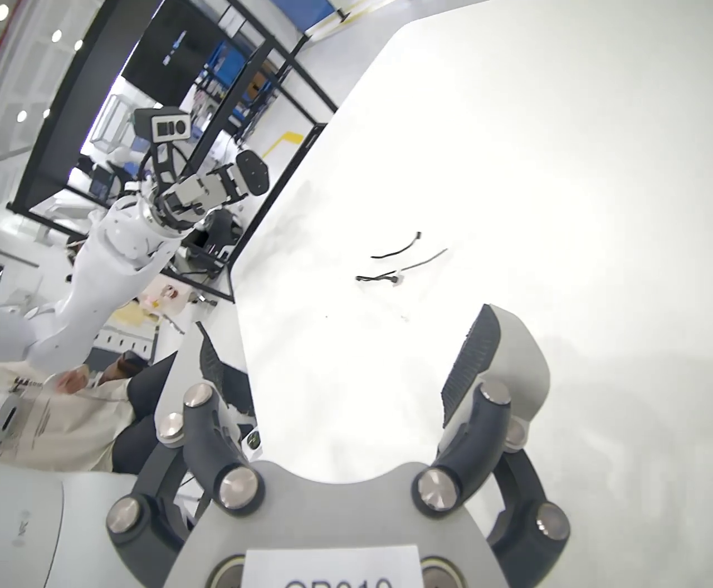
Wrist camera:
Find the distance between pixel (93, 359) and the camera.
91.9 in or so.

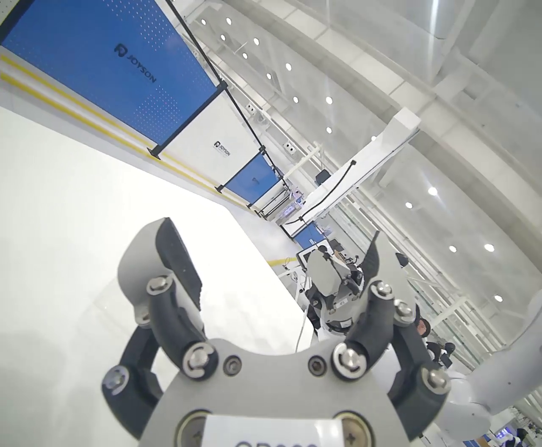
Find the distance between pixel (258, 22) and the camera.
168.1 in or so.

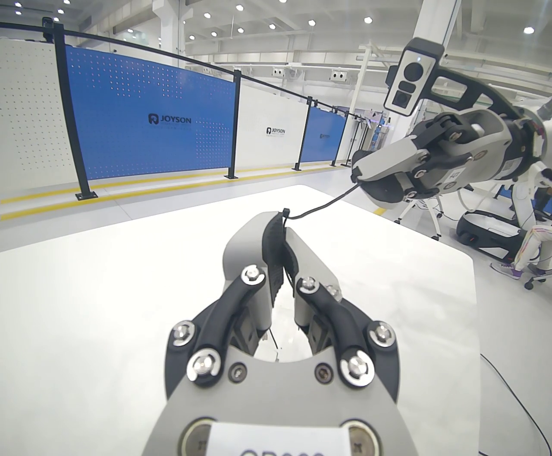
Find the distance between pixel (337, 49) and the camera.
170.5 in or so.

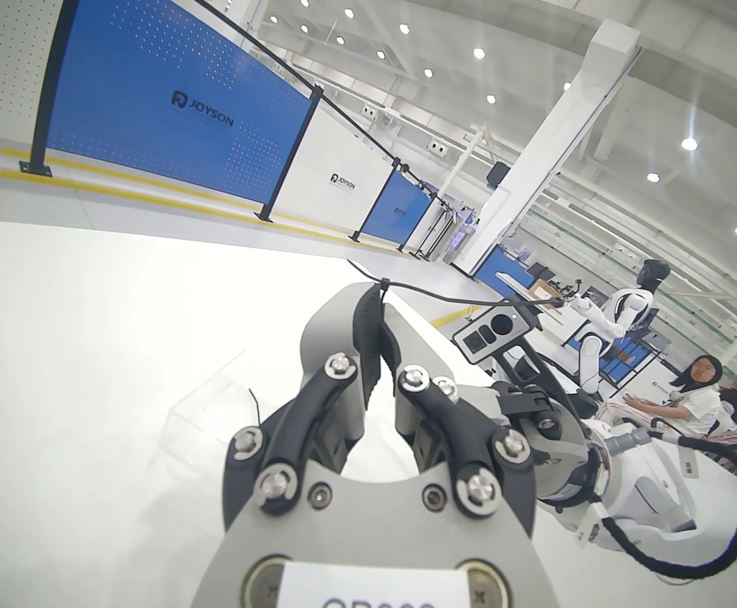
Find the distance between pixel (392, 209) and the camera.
148.1 in or so.

